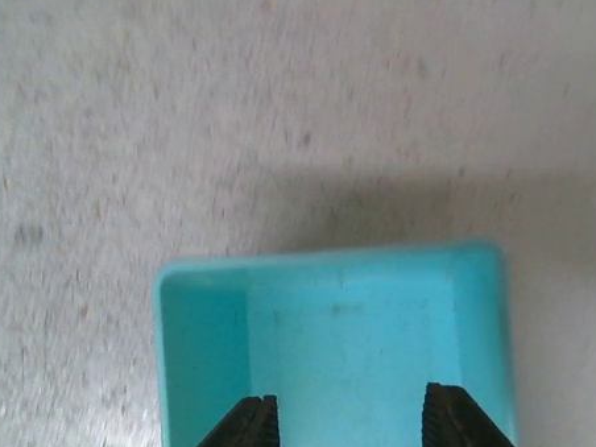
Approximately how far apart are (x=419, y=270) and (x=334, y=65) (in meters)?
0.10

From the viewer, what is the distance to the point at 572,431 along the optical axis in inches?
7.77

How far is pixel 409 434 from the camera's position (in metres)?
0.21

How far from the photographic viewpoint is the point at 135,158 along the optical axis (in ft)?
0.80

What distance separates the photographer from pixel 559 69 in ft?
0.70

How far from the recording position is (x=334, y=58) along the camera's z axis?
23.2 cm

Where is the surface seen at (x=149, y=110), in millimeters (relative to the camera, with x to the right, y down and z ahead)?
(-69, -53, 245)

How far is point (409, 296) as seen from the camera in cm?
21.4

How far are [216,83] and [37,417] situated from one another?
0.570ft

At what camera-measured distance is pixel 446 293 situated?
0.693 ft

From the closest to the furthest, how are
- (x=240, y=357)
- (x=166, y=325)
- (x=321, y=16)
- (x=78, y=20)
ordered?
(x=166, y=325), (x=240, y=357), (x=321, y=16), (x=78, y=20)

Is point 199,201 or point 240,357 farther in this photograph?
point 199,201

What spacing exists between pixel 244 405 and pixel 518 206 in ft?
0.55

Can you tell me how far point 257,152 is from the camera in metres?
0.23

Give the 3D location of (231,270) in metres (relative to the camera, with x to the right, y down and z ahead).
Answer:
(-0.022, 0.016, 0.172)

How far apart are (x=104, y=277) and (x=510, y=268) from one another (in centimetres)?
18.0

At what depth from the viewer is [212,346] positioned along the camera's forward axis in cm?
19.2

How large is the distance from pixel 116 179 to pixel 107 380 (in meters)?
0.09

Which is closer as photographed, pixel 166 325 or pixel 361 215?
pixel 166 325

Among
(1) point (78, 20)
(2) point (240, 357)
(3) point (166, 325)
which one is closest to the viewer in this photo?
(3) point (166, 325)

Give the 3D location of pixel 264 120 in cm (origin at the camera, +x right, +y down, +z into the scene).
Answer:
(-1.5, -4.6, 23.5)

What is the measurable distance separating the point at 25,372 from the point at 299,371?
0.423 feet
